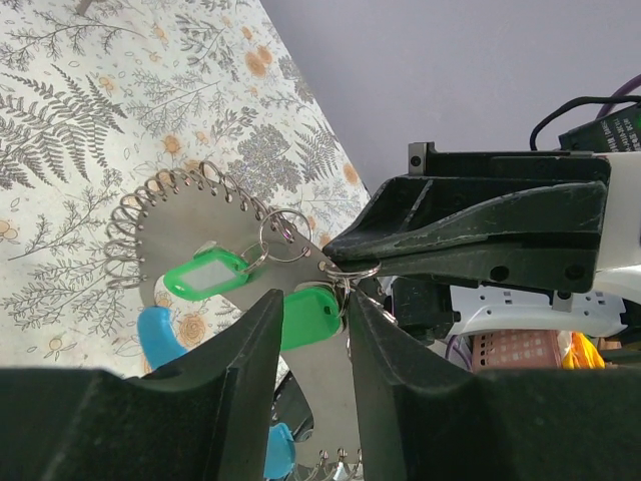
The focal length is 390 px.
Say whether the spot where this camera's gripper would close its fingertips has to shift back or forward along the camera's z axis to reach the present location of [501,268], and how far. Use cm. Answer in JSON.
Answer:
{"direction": "forward", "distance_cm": 3.1}

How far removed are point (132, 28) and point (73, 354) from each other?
0.35m

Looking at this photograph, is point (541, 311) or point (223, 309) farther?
point (541, 311)

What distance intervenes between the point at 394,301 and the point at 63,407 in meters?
0.48

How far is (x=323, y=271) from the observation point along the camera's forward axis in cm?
16.0

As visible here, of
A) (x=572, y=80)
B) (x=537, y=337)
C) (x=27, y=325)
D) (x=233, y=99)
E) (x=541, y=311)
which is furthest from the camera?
(x=537, y=337)

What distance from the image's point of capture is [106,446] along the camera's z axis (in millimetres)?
34

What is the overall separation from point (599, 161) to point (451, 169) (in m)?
0.07

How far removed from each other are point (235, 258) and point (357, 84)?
0.63m

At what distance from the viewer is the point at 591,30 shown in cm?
54.7

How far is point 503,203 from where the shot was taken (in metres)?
0.17

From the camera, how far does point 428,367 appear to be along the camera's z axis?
7.6 cm

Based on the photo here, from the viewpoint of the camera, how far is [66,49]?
0.36 m

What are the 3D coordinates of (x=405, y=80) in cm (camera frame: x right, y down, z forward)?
(14.4, -28.8, 67.8)

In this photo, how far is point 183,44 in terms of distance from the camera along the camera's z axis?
1.568 feet

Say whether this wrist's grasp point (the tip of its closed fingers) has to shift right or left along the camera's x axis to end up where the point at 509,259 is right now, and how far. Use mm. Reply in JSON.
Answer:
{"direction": "right", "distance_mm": 89}

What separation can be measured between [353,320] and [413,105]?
651 millimetres

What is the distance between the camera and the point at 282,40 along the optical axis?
2.277 feet

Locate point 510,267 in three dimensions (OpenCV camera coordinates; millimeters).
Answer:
(86, 10, 178)

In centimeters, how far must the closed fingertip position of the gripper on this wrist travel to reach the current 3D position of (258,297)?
3.4

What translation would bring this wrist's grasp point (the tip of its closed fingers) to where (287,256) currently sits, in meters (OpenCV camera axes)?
(-0.011, -0.014, 0.014)

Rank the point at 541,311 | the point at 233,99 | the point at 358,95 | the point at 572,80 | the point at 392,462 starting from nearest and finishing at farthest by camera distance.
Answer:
the point at 392,462
the point at 541,311
the point at 233,99
the point at 572,80
the point at 358,95

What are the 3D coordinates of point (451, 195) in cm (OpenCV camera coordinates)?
(6.5, -2.5, 19.7)

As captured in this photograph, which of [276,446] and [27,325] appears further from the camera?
[27,325]

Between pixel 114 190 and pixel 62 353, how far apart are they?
147mm

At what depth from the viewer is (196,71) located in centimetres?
48.1

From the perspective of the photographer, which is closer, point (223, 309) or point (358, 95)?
point (223, 309)
